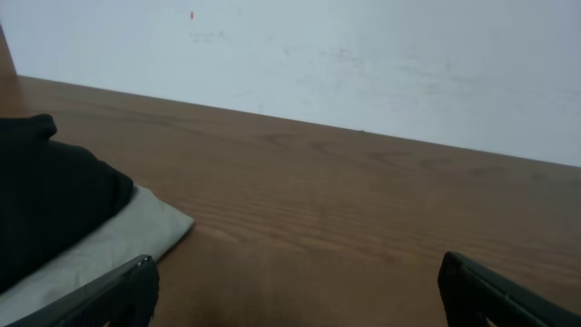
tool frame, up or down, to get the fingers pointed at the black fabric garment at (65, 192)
down
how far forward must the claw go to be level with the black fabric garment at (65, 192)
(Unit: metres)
about 0.120 m
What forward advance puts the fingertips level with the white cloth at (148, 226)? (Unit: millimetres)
about 147 mm
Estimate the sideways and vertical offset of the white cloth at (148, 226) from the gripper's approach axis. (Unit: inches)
left: 5.2 in, down: 3.9 in
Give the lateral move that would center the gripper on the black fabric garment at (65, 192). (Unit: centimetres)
left: 17.3 cm
